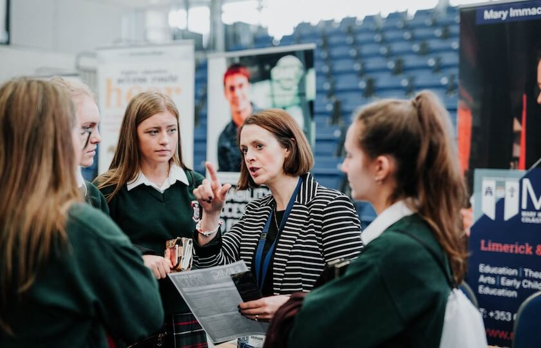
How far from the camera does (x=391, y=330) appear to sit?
107 cm

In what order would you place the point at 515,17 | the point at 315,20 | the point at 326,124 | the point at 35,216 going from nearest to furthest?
the point at 35,216, the point at 515,17, the point at 326,124, the point at 315,20

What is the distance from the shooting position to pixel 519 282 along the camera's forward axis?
291 centimetres

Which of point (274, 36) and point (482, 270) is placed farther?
point (274, 36)

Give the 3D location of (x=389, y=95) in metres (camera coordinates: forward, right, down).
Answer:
(6.61, 1.48, -0.98)

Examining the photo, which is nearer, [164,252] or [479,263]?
[164,252]

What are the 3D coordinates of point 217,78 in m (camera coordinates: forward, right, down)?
(4.48, -0.45, -0.81)

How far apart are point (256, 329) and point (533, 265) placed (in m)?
1.86

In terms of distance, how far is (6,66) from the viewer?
7992 millimetres

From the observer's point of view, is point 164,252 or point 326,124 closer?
point 164,252

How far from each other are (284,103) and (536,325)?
2.50 metres

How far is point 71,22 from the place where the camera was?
8.92 m

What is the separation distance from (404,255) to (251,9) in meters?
7.59

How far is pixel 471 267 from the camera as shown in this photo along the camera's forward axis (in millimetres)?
3088

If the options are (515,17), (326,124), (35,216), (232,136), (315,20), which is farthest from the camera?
(315,20)

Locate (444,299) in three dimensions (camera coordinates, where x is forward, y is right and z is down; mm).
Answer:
(1116, 366, 265)

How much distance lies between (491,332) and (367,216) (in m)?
2.86

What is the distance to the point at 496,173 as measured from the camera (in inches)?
120

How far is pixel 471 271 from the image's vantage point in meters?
3.09

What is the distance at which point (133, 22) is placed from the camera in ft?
31.2

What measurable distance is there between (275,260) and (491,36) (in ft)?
6.87

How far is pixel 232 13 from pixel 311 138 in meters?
5.16

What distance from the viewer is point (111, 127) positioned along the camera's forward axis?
4805 mm
